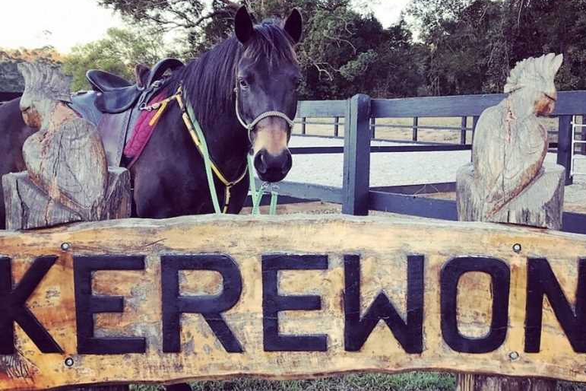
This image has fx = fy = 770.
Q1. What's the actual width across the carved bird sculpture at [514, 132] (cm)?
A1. About 18.2cm

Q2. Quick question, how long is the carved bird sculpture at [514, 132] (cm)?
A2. About 43.0cm

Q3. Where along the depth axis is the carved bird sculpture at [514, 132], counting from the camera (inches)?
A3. About 76.8in

